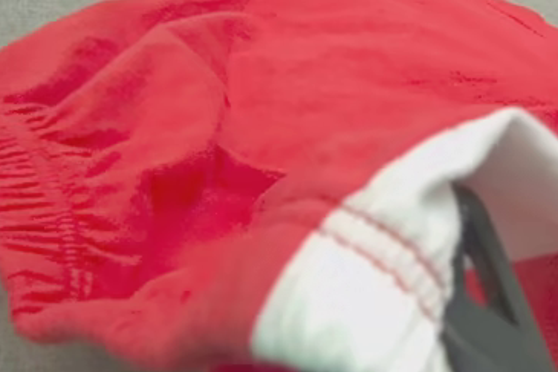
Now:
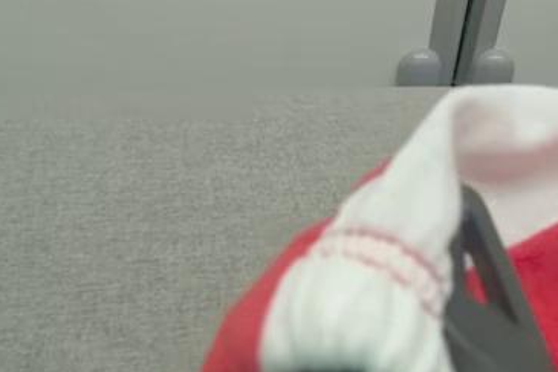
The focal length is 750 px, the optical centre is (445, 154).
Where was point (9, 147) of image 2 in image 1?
out of view
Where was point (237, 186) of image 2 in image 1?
out of view
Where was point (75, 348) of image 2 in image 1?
out of view
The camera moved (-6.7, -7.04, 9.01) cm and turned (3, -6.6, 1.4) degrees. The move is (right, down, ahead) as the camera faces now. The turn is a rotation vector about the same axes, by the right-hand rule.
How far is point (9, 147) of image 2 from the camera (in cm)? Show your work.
Match in image 1: out of view, so can't triangulate
Depth ≈ 27.3 cm
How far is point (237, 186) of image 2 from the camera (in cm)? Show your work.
Match in image 1: out of view, so can't triangulate
Depth ≈ 27.0 cm
